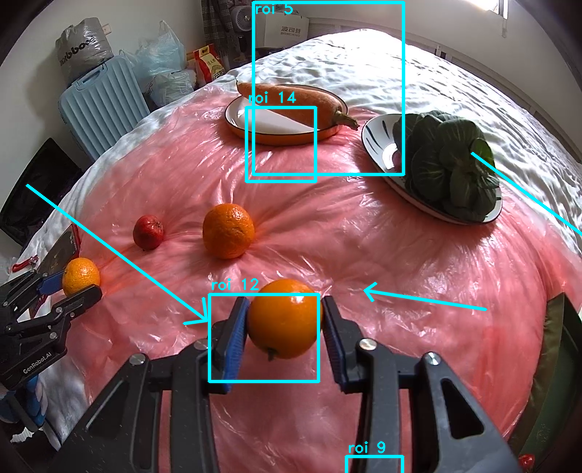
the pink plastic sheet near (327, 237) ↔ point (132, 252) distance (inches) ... 7.4
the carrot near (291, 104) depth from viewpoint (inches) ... 9.5
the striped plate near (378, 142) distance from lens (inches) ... 9.3
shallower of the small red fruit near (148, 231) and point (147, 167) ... small red fruit near (148, 231)
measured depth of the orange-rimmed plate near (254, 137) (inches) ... 9.5
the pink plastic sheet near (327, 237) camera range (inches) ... 6.9
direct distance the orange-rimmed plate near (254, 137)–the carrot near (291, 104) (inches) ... 2.6
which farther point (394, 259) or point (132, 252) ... point (132, 252)
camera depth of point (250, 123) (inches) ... 10.8
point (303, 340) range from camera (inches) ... 3.8
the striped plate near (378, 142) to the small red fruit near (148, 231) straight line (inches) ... 10.6
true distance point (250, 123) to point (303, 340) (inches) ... 11.0
